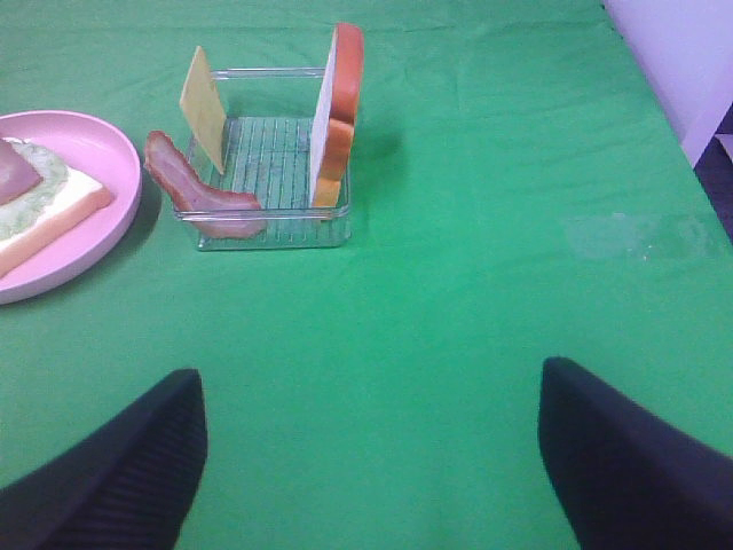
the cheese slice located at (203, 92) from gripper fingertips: 0.45 meters
